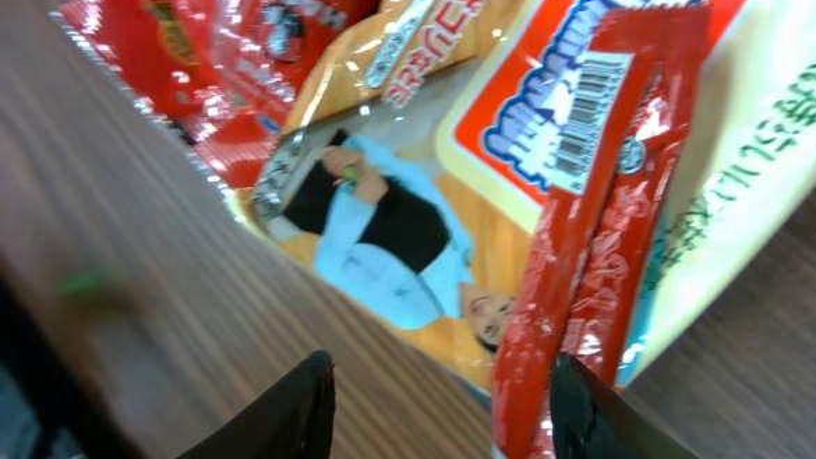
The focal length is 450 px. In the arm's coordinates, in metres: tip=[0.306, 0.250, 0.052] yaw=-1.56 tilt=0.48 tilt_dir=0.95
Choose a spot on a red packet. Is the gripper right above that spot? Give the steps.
Red packet: pixel (618, 62)
Spot straight below the gripper: (492, 311)
Offset right in the picture ≈ 0.030 m
Offset up in the picture ≈ 0.066 m
Picture right, in the arm's axes = (cos(yaw), sin(yaw)) = (cos(-1.56), sin(-1.56)) = (0.011, -1.000)
Picture up, in the arm's axes = (-sin(yaw), cos(yaw)) = (1.000, 0.011)
Move = offset right × picture right + offset up × picture up = 0.030 × (0.011, -1.000) + 0.066 × (1.000, 0.011) = (0.066, -0.029) m
Goal = tip + move = (0.306, 0.250) + (0.066, -0.029) = (0.372, 0.221) m
Length of the move = √(0.066² + (-0.029)²) = 0.072 m
Lined up (within 0.02 m)? 0.072 ≥ 0.02, so no
